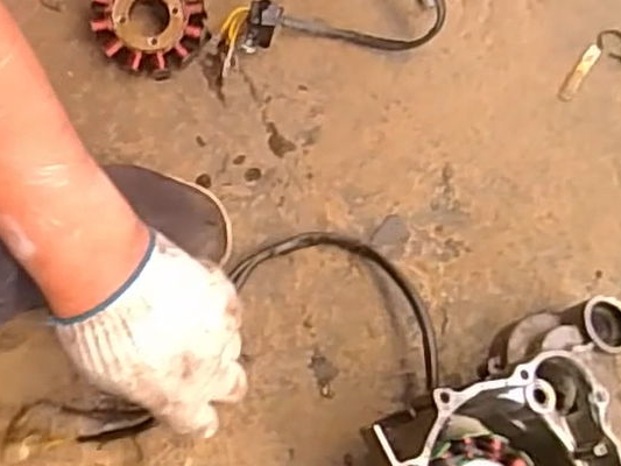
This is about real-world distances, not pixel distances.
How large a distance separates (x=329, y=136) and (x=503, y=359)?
0.687 feet

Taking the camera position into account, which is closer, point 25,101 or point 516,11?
point 25,101

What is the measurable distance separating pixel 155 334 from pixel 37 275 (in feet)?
0.233

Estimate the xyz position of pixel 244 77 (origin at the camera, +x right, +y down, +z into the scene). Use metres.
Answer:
(-0.052, -0.122, 0.603)

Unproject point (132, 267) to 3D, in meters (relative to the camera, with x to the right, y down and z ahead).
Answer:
(-0.097, 0.019, 0.417)

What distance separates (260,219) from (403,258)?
110 mm

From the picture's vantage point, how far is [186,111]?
0.594m

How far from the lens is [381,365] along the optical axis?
0.559 metres

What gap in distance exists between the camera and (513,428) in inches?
20.56

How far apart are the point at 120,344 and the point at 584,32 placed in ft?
1.430

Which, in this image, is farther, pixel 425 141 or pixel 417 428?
pixel 425 141

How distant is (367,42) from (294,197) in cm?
13.8

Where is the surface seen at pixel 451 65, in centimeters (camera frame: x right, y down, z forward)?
(11.0, -13.0, 60.7)

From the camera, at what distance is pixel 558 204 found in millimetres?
586

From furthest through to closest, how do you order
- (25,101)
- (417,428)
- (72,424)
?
(72,424) → (417,428) → (25,101)

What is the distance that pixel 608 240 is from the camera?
0.578 meters

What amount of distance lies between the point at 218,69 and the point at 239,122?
1.87 inches

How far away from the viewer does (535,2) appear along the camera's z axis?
0.623 m

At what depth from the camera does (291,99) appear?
59.9 cm

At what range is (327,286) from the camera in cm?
56.9

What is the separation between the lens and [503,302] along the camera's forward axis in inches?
22.45

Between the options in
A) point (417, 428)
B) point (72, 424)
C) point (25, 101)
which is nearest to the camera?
point (25, 101)

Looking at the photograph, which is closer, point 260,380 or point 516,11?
point 260,380
